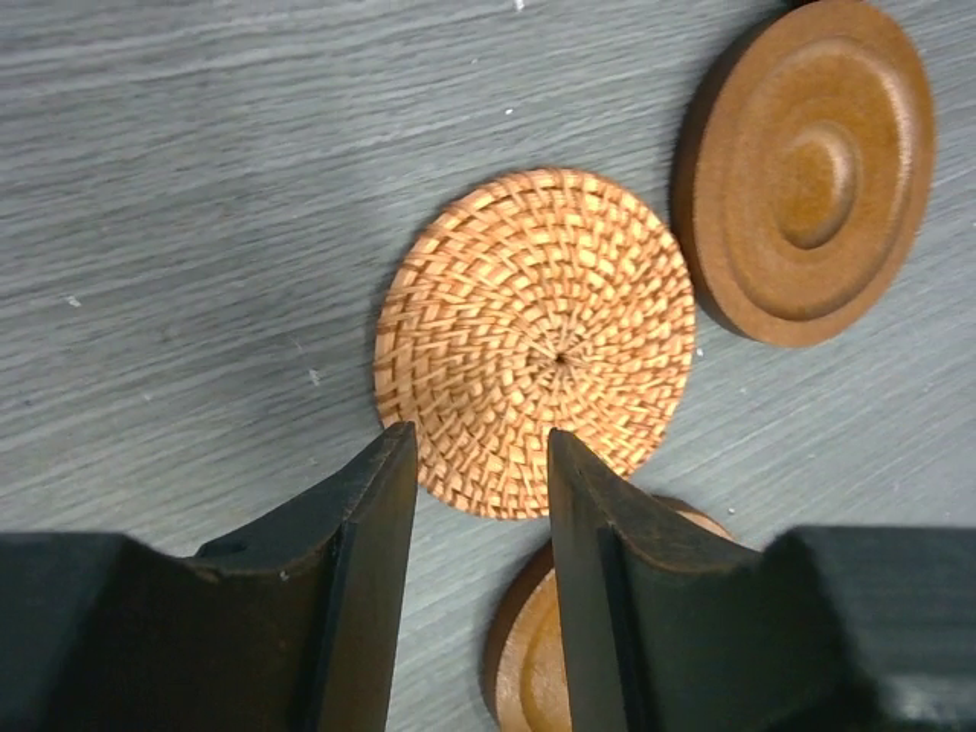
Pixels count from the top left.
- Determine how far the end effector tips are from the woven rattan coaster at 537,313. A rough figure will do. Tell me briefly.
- About 43 mm from the woven rattan coaster at 537,313.
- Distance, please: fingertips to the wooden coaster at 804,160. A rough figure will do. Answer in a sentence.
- That's about 145 mm.
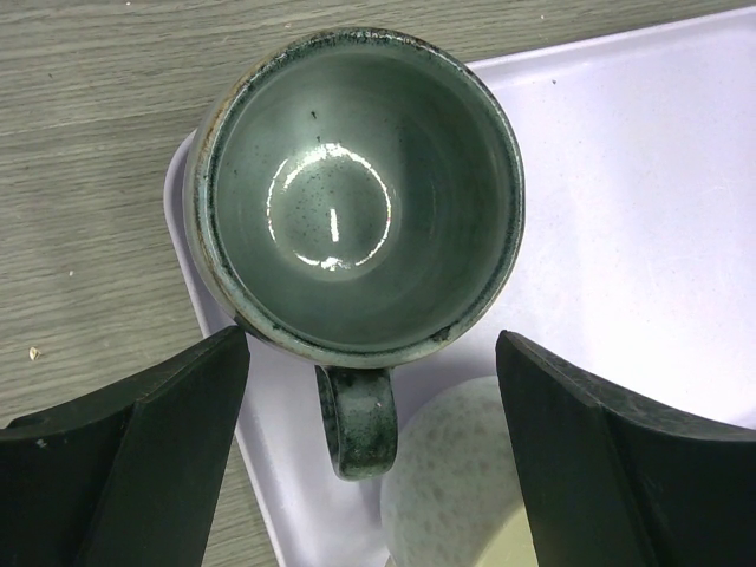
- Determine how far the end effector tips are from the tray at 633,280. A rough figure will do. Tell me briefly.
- About 152 mm from the tray.
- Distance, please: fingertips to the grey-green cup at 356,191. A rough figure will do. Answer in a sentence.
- That's about 49 mm.
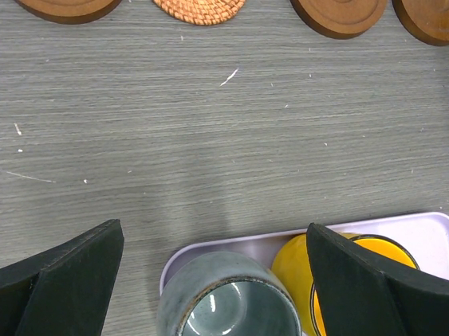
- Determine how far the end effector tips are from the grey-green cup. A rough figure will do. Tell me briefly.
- About 147 mm from the grey-green cup.
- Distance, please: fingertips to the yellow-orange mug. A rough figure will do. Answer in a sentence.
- That's about 115 mm.
